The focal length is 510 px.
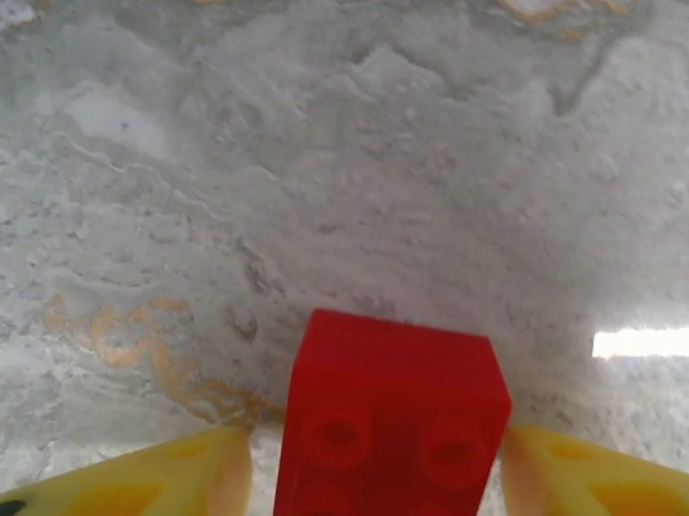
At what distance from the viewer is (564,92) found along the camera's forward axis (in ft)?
0.239

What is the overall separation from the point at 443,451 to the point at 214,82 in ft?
0.210

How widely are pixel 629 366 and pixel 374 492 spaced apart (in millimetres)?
50

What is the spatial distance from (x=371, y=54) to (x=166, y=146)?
35mm

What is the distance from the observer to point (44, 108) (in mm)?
81

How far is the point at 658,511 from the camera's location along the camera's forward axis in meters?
0.065

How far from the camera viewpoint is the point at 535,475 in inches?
2.86

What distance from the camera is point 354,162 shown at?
79mm

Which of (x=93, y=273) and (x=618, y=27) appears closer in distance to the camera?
(x=618, y=27)

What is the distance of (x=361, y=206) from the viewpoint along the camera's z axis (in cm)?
8.2

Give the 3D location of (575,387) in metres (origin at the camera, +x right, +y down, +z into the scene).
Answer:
(0.042, 0.023, 0.089)

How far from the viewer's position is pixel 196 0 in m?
0.074

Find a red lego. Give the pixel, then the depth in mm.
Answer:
(394,433), 72 mm

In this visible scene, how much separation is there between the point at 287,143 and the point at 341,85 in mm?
12

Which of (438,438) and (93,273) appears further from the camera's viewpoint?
(93,273)

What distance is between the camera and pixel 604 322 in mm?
84

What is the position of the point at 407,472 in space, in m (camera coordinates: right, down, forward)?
(0.009, 0.032, 0.074)
